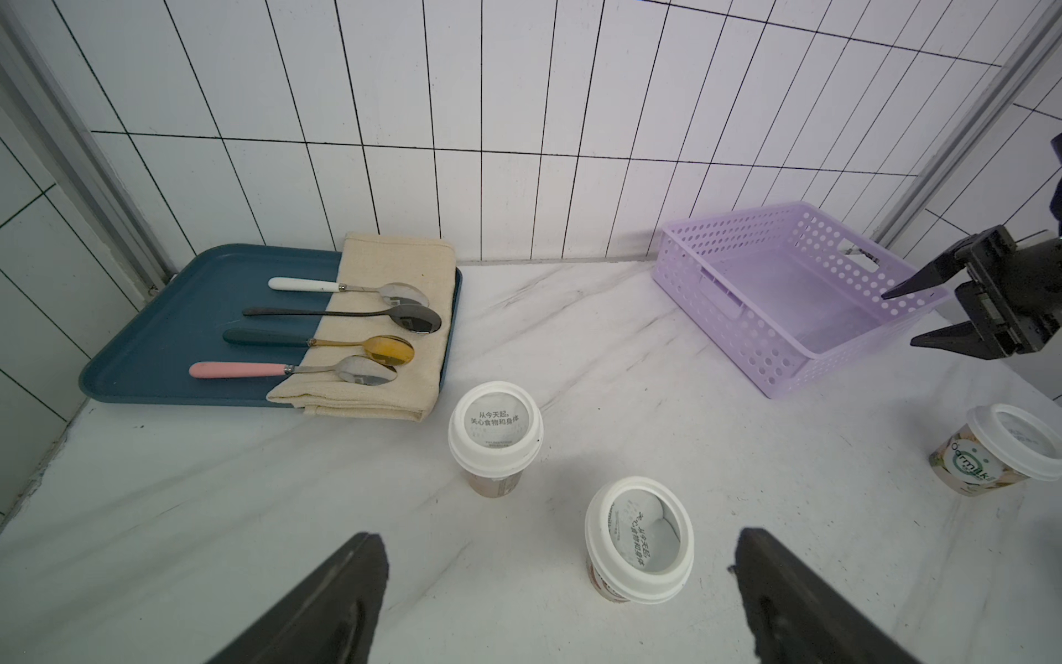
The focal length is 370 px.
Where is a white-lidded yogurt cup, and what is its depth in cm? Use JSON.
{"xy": [639, 527], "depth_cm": 24.6}
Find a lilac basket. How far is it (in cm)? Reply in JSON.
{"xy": [769, 275], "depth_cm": 62.1}
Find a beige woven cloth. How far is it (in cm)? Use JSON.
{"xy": [415, 261], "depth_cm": 46.8}
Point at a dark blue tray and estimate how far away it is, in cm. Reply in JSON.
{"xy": [138, 372], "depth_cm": 34.2}
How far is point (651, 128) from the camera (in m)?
0.50
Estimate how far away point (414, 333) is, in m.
0.41
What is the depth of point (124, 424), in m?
0.31
